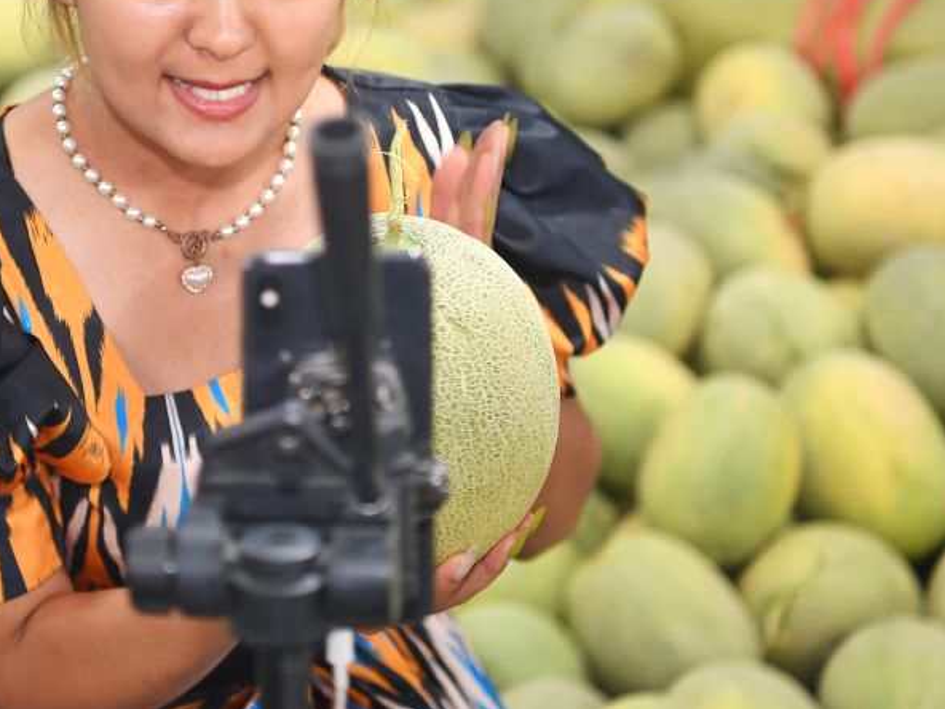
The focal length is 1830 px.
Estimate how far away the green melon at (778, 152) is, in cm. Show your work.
Opposite edges: (729, 117), (818, 166)
Actual size: about 17.3 cm
Apparent size = sqrt((818 - 729)^2 + (166 - 117)^2) = 102 px
Depth = focal length * actual size / apparent size = 1830 * 17.3 / 102 = 310.4 cm
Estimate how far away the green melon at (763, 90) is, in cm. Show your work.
Opposite edges: (693, 102), (831, 97)
Actual size: about 25.3 cm
Apparent size = sqrt((831 - 693)^2 + (102 - 97)^2) = 138 px
Depth = focal length * actual size / apparent size = 1830 * 25.3 / 138 = 335.5 cm
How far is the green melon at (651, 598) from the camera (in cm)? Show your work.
Opposite edges: (566, 616), (753, 617)
Actual size: about 23.3 cm
Apparent size = sqrt((753 - 566)^2 + (617 - 616)^2) = 187 px
Depth = focal length * actual size / apparent size = 1830 * 23.3 / 187 = 228.0 cm
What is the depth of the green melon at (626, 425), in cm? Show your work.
Opposite edges: (675, 356), (601, 482)
Actual size: about 20.4 cm
Apparent size = sqrt((675 - 601)^2 + (482 - 356)^2) = 146 px
Depth = focal length * actual size / apparent size = 1830 * 20.4 / 146 = 255.7 cm
